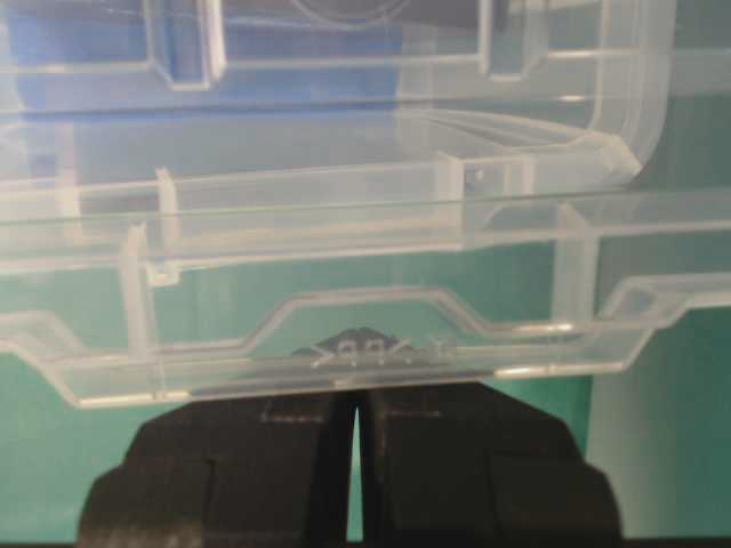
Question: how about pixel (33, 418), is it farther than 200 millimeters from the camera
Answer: Yes

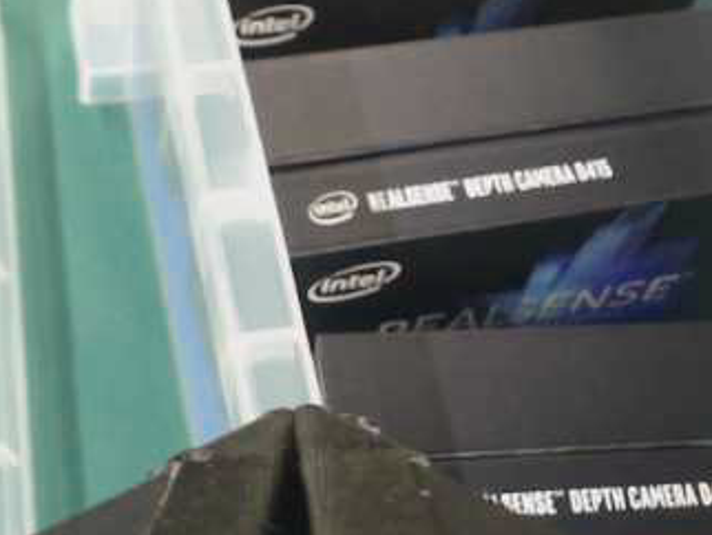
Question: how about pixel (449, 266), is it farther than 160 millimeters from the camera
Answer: Yes

